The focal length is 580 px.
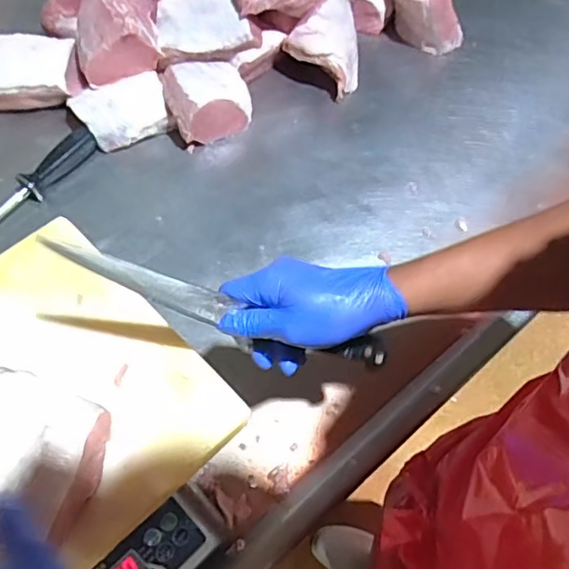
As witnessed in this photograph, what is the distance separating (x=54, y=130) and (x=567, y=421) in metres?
0.840

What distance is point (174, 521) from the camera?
1.768ft

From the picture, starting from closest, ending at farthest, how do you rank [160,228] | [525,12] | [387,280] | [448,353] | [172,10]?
[387,280]
[448,353]
[160,228]
[172,10]
[525,12]

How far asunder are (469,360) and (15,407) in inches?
18.17

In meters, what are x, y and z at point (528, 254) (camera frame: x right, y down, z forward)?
(0.184, -0.023, 0.434)

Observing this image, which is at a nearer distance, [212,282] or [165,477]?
[165,477]

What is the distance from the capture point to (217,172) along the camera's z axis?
846 millimetres

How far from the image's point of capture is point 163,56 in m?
0.861

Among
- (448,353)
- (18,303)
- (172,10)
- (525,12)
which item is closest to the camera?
(18,303)

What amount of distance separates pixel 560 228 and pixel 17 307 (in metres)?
0.486

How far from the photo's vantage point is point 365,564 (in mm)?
1292

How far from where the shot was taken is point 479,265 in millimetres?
440

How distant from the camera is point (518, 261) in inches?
17.17

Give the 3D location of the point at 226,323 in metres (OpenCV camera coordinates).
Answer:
(-0.047, 0.032, 0.469)

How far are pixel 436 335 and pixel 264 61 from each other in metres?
0.526

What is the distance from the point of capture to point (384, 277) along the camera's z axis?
17.67 inches

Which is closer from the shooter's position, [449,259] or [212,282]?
[449,259]

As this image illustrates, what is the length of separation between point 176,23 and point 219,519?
0.706m

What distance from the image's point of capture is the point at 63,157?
31.88 inches

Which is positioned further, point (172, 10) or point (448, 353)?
point (172, 10)

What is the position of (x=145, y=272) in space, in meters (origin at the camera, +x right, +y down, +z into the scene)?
(-0.108, -0.009, 0.447)

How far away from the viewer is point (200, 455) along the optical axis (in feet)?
1.615

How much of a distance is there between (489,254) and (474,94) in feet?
1.950
